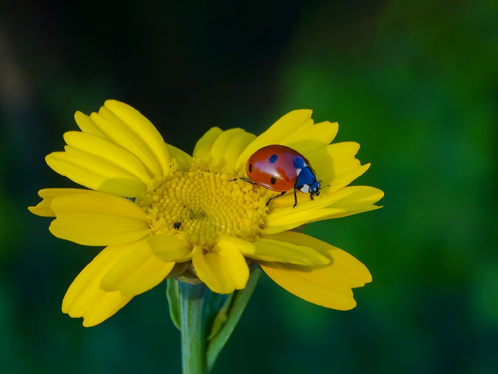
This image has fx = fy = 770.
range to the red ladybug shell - 8.7 centimeters.
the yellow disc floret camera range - 8.6 centimeters.
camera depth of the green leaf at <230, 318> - 8.4 centimeters.
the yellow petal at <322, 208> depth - 8.1 centimeters.
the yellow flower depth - 8.6 centimeters.
